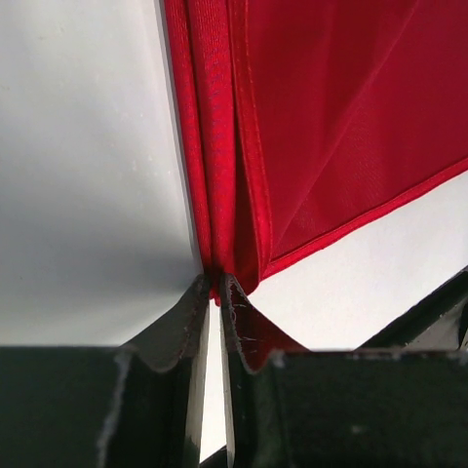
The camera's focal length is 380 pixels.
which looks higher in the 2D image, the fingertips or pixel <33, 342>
The fingertips are higher in the 2D image.
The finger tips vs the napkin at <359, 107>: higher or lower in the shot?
In the shot, the finger tips appear lower than the napkin at <359, 107>.
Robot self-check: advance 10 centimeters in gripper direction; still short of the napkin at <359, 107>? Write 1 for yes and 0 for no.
0
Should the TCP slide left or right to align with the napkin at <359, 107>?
For the napkin at <359, 107>, it's right.
